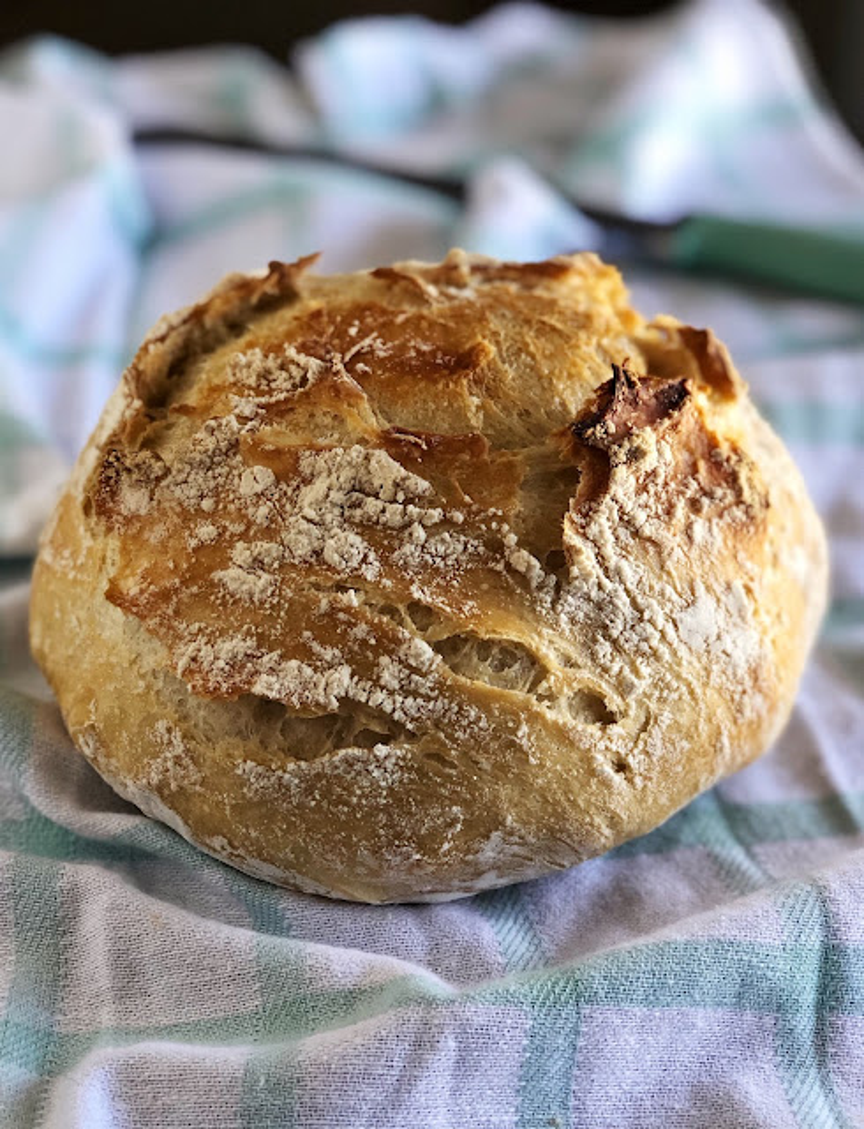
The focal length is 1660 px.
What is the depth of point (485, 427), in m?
0.421
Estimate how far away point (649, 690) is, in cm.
40.7
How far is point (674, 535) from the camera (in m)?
0.415
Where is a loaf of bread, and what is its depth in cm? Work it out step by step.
Pixel: (427, 575)
Opposite edges: (32, 611), (822, 540)
Span in pixels = sqrt((822 - 32)**2 + (611 - 540)**2) = 793 px
Actual span ~ 19.5 cm
Distance from the camera = focal length * actual span / span in pixels = 1660 * 19.5 / 793 = 40.8 cm
